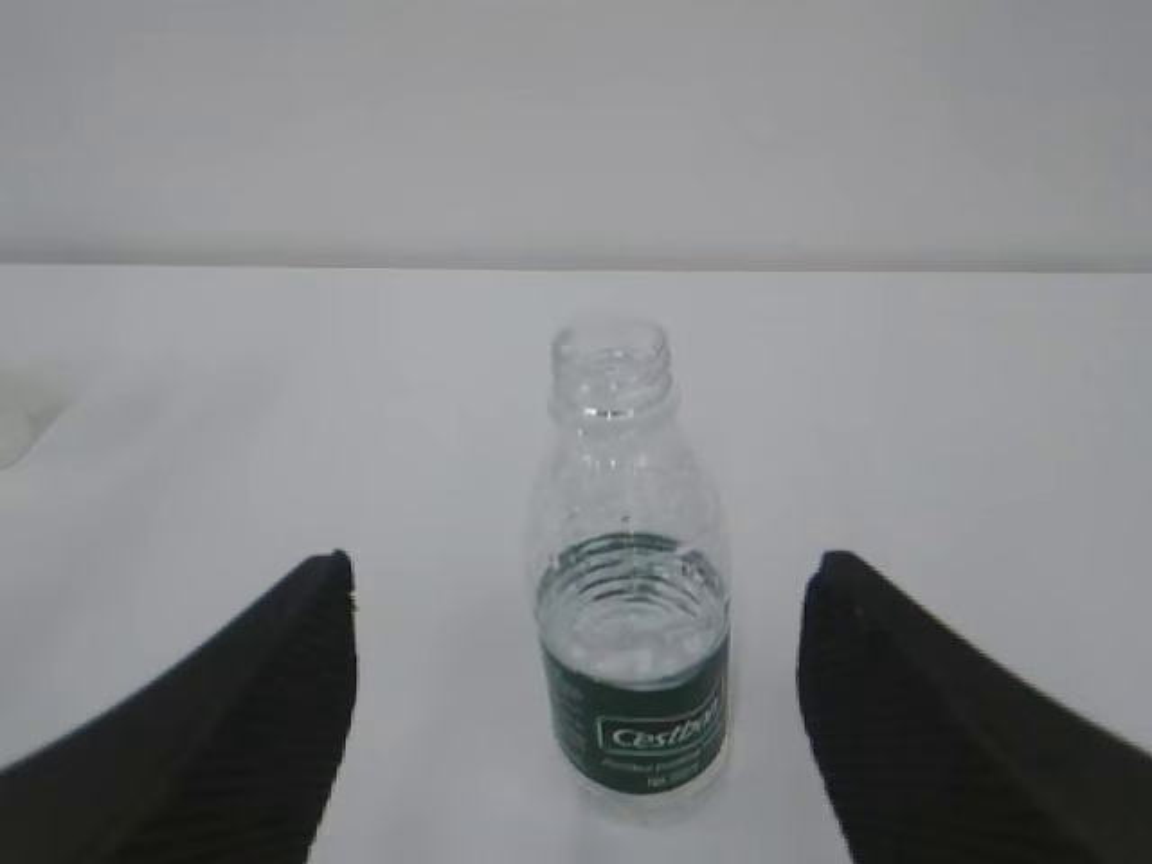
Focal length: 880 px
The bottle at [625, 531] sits 23.0 cm from the camera.
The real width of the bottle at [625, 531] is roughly 5.6 cm.
